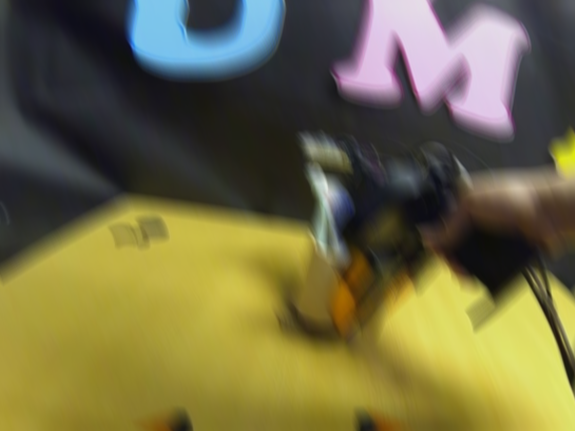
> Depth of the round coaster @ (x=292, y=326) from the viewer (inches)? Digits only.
14.1
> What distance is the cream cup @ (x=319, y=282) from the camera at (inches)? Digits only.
13.3
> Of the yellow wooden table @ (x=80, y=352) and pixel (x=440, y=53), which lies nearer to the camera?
yellow wooden table @ (x=80, y=352)
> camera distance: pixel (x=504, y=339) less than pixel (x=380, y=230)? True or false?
false
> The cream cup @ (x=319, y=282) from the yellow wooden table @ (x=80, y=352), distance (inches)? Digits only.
10.1
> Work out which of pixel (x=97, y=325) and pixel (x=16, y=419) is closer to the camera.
pixel (x=16, y=419)
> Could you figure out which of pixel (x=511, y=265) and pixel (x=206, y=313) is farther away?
pixel (x=206, y=313)
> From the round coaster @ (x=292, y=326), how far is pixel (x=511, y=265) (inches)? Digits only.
9.6
